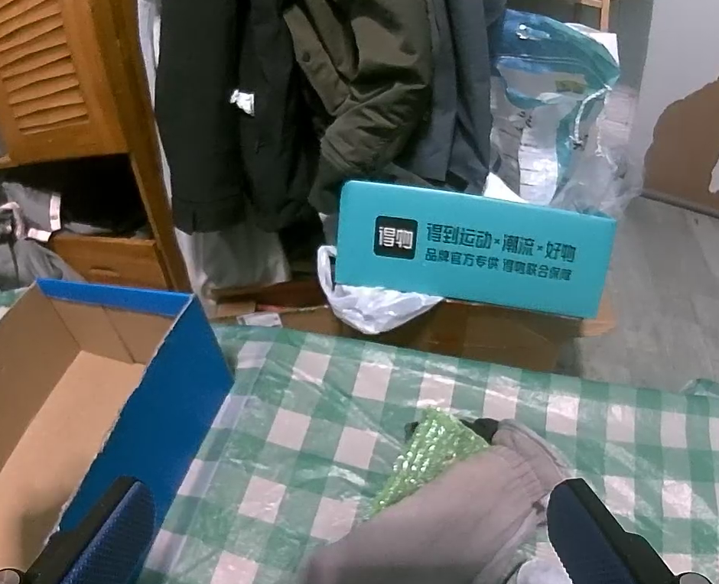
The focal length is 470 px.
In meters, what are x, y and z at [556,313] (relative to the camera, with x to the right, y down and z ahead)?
(0.256, 0.022, 0.577)

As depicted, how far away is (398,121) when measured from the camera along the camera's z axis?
20.90 inches

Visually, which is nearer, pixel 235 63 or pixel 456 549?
pixel 456 549

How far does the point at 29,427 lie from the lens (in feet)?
1.33

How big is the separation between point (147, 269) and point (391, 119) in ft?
2.21

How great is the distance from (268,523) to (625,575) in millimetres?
323

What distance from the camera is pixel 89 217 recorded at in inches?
42.31

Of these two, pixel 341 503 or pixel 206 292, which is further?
pixel 206 292

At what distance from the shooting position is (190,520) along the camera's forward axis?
32.4cm

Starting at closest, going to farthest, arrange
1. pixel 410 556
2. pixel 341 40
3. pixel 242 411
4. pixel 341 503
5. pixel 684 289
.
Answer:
pixel 410 556 < pixel 341 503 < pixel 242 411 < pixel 341 40 < pixel 684 289

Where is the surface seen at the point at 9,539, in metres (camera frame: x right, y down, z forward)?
(-0.332, 0.220, 0.306)

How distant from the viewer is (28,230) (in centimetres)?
97.0

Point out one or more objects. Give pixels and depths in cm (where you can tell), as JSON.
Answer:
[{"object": "folded grey garment", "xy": [425, 559], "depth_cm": 27.6}, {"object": "green textured cloth", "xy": [425, 453], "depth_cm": 32.8}, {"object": "teal box", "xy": [470, 254], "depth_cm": 57.1}, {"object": "wooden wardrobe", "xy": [13, 10]}]

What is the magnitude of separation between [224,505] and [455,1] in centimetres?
55.2

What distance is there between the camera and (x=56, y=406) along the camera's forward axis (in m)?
0.43

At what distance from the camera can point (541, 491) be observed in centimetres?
30.1

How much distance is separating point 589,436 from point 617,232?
1.13 metres

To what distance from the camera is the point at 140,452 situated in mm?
295
